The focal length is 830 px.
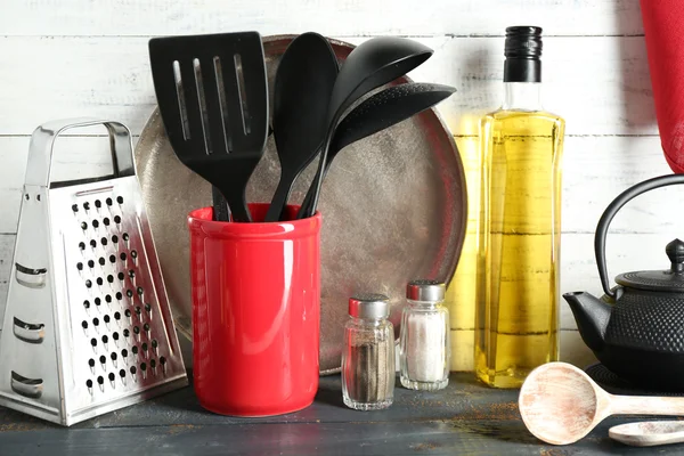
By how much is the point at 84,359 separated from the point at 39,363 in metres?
0.05

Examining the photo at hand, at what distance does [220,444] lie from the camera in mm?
830

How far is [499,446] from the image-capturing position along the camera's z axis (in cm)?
83

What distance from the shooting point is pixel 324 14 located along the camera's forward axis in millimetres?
1023

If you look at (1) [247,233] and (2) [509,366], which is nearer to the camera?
(1) [247,233]

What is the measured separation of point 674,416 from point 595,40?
465 mm

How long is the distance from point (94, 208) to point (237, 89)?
206mm

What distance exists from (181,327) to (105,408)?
0.56 feet

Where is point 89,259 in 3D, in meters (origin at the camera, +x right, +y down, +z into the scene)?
(-0.27, 0.03, 0.90)

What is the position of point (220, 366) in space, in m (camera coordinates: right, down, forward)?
(-0.13, 0.15, 0.89)

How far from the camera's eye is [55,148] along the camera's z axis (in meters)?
1.03

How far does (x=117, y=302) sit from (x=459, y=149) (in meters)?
0.46

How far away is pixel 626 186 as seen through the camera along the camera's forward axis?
1062 mm

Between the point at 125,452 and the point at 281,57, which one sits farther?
the point at 281,57

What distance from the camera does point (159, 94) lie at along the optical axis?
0.87 m

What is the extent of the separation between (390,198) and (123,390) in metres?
0.39

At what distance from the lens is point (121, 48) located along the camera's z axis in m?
1.02

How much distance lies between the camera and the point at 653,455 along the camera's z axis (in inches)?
31.7

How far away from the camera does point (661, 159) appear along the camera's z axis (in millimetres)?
1056

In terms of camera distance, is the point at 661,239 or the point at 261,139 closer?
the point at 261,139

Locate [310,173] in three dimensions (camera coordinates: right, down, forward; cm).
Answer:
(-4, -7, 104)
